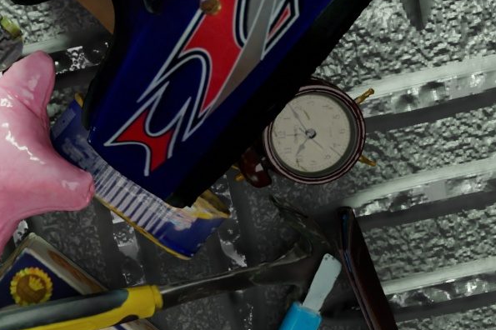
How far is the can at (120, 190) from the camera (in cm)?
57.7
